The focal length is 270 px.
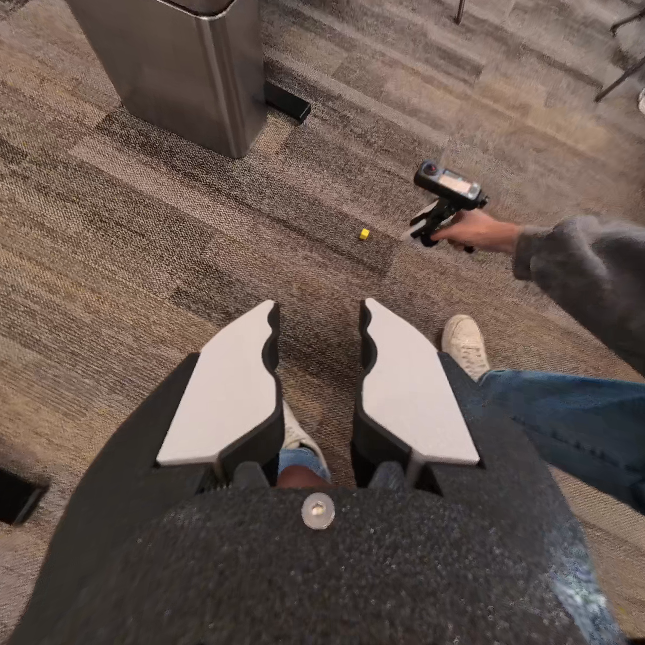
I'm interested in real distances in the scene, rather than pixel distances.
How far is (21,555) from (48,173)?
3.093 feet

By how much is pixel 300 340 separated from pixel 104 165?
30.71 inches

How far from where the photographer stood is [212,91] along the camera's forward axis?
2.205 ft

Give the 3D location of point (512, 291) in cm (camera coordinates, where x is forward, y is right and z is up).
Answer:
(85.1, 59.7, 9.9)

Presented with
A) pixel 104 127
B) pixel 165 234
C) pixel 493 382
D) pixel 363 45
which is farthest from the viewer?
pixel 363 45

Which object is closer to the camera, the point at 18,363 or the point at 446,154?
the point at 18,363

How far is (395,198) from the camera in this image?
89.4cm

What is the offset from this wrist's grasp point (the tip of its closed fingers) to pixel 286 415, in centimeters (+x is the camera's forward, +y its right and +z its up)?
(52.2, -8.8, -23.7)

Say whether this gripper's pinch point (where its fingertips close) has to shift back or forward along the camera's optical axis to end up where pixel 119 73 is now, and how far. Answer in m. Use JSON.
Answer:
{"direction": "forward", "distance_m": 0.591}

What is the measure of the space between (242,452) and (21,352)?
0.911 meters

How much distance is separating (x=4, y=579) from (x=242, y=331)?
900 millimetres

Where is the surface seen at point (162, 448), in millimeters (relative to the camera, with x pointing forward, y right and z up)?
(63, -37, -29)

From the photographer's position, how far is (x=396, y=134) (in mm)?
966

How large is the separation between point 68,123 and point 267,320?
1.199 metres

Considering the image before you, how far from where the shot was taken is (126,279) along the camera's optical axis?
0.721m

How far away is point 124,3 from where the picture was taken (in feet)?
1.850

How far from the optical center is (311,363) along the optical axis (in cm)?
72.0

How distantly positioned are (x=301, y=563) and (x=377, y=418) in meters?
0.035

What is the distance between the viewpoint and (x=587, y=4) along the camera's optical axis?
4.398 ft

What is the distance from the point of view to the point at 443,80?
1072mm

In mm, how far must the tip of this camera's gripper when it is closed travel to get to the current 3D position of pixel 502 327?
861

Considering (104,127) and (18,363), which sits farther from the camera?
(104,127)

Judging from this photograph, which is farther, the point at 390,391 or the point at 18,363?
the point at 18,363

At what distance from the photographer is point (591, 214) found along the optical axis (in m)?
0.977

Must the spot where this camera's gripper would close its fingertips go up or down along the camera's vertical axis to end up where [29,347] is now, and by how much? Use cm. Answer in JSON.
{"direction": "down", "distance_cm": 7.1}

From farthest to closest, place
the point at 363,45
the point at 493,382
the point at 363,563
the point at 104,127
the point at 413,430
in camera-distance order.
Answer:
the point at 363,45 → the point at 104,127 → the point at 493,382 → the point at 413,430 → the point at 363,563

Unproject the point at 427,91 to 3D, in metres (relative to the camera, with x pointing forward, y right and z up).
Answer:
(1.044, 0.406, 0.892)
